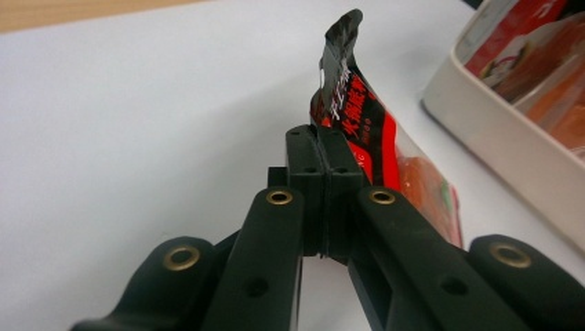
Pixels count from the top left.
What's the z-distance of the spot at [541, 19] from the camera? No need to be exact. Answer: 197 millimeters
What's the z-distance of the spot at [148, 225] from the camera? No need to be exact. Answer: 145 millimeters
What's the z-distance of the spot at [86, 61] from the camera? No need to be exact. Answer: 189 millimeters
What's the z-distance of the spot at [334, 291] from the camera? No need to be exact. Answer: 153 millimeters
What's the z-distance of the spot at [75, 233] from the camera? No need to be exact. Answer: 134 millimeters
